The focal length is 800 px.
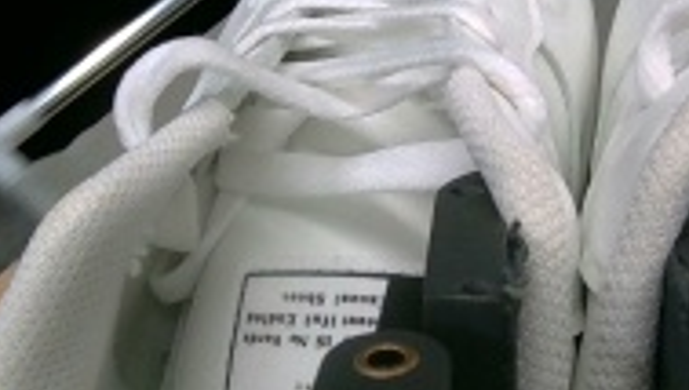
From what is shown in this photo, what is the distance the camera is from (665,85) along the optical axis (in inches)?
4.70

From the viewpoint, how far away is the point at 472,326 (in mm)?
80

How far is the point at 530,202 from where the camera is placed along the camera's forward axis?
0.098 meters

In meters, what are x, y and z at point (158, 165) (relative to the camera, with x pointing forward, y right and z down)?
(0.110, -0.023, -0.004)

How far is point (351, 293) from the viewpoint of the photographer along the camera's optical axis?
13.6 cm

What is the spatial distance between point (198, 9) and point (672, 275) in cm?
31.4

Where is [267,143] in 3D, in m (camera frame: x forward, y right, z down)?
(0.155, -0.014, -0.010)

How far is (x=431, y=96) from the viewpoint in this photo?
15.4 centimetres

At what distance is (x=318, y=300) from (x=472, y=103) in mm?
43

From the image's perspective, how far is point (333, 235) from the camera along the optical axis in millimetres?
147

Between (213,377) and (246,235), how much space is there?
2.6cm

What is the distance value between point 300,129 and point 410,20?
33 millimetres

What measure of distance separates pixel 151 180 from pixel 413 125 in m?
0.059

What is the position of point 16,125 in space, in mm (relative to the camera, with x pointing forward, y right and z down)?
(325, -119, -26)

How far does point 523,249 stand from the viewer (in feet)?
0.306

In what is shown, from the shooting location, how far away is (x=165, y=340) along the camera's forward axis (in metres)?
0.152

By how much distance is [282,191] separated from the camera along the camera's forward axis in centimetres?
15.4

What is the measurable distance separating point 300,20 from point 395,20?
2.0 centimetres
